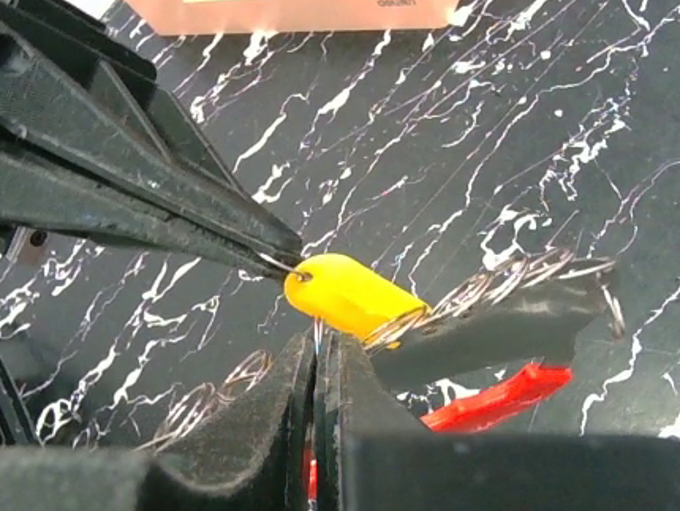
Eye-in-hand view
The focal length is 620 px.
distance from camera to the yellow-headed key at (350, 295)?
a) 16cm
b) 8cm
a
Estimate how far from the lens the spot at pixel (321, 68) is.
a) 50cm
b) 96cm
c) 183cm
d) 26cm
a
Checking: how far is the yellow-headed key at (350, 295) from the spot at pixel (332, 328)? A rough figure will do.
1cm
